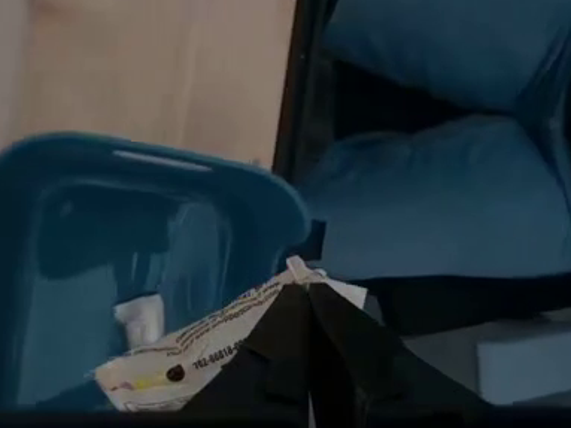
<question>Is the pale wrapped candy bar at (x=199, y=354) less than 200 millimetres from the camera? (Y/N)</question>
<answer>Y.</answer>
<question>How far does the point at (x=145, y=134) lie from the point of view of this shot (mm)?</question>
<answer>I'd estimate 269 millimetres.</answer>
<question>How do the blue bin at (x=57, y=249) and the point at (x=368, y=216) compare, which is closer to the camera?</question>
<answer>The blue bin at (x=57, y=249) is closer.</answer>
